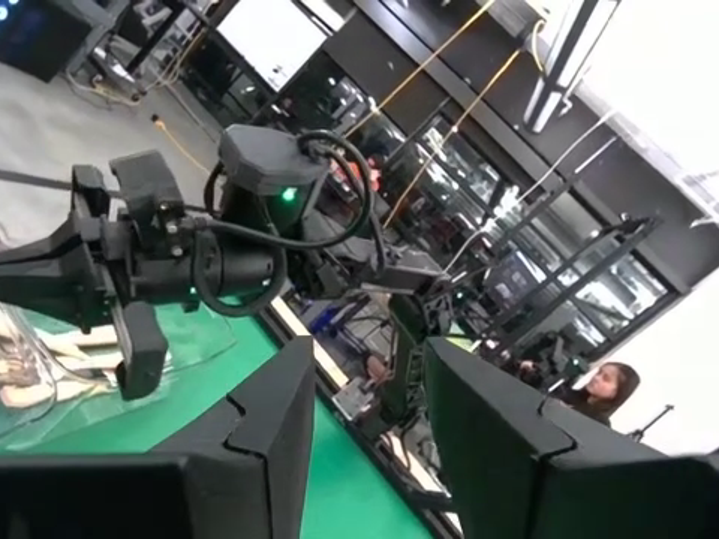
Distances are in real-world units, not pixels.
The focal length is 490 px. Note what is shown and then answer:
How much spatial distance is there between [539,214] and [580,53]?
6.635ft

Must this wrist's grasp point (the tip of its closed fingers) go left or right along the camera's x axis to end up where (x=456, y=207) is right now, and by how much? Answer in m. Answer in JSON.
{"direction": "right", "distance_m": 0.893}

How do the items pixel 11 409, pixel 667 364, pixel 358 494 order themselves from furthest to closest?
pixel 667 364, pixel 358 494, pixel 11 409

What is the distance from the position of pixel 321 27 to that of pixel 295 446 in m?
5.333

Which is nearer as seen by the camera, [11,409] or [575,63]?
[11,409]

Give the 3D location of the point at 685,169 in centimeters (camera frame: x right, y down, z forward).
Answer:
(268.3, -82.4, 418.6)

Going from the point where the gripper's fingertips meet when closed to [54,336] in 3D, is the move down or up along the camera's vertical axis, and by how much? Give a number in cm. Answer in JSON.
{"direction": "down", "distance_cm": 4.6}

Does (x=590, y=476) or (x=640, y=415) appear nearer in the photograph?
(x=590, y=476)

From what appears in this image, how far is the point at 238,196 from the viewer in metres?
0.329

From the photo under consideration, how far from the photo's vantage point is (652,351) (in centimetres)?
425.3

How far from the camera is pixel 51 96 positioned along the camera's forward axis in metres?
2.878

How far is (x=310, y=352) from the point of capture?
95 mm

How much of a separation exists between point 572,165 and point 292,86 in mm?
2753

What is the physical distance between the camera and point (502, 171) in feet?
15.122

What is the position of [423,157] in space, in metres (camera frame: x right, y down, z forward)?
(0.593, -1.061, 4.678)

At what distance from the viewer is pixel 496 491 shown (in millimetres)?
72

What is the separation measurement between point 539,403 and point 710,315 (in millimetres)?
4944

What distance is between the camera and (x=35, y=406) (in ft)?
1.279

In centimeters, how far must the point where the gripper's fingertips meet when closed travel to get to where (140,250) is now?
24.7

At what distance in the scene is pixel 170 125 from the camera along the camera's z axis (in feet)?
14.132

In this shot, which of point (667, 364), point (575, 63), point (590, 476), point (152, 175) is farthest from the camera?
point (667, 364)

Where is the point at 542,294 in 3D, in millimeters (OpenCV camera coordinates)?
(1177, 160, 3219)

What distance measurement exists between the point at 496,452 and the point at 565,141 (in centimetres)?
496.3

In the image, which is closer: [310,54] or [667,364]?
[667,364]

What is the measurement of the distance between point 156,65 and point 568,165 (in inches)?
157.02

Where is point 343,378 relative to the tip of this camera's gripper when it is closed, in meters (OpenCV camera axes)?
(-0.036, 0.200, 0.875)

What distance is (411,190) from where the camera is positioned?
15.384 ft
